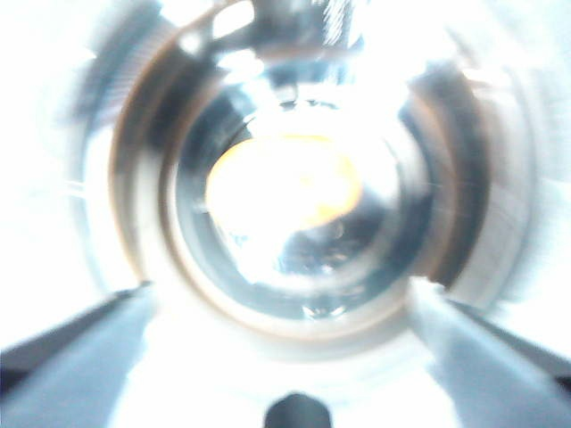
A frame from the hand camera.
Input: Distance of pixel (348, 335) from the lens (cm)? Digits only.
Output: 25.0
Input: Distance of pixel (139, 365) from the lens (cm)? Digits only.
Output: 7.9
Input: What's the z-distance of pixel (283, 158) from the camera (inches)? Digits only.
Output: 9.4
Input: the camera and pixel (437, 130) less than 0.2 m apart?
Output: no
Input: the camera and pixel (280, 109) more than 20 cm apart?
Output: yes
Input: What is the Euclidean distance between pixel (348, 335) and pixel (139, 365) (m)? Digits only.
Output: 0.188
